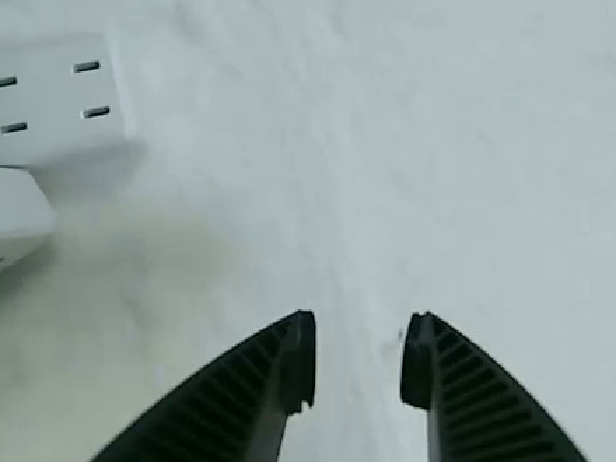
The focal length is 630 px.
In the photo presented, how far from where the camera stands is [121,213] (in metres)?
0.193

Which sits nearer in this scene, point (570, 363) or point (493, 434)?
point (493, 434)

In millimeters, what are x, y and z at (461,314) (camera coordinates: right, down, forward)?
(49, 27, 197)

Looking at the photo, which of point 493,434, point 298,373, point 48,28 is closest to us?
point 493,434

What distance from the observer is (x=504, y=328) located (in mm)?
198

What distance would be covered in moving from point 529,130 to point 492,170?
0.017m

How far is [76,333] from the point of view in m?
0.195

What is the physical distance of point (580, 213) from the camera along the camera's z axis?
7.74 inches

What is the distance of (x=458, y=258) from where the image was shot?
19.6 cm

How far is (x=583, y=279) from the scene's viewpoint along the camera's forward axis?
19.8 cm

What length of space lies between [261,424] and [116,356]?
4.11 inches

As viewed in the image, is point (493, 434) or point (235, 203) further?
point (235, 203)

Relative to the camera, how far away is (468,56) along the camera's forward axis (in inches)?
7.62

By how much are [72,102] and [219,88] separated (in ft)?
0.134

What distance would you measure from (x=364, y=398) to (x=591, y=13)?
14.0 centimetres

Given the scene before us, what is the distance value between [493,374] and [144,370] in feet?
0.394

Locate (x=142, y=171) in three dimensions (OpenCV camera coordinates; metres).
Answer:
(-0.049, -0.018, 0.193)

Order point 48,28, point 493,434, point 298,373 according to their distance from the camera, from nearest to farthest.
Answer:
point 493,434, point 298,373, point 48,28

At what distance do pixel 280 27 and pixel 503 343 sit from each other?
0.394 feet

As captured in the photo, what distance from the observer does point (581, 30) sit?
0.194 meters

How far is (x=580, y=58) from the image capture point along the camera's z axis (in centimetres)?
19.4

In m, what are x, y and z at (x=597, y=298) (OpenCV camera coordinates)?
(0.094, 0.022, 0.198)
